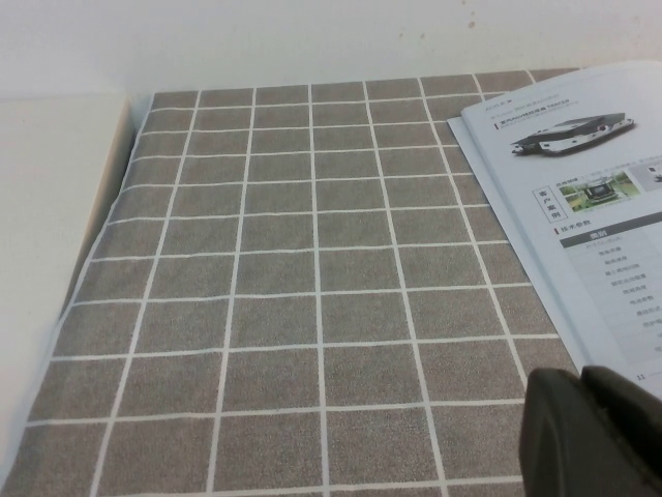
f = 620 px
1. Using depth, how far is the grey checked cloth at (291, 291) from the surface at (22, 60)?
376 mm
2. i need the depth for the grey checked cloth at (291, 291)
377 mm
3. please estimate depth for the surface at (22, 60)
570 mm
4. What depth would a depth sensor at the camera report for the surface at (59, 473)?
285 mm
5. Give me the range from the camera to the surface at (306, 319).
358 mm
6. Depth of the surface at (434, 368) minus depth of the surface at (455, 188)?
-131 mm
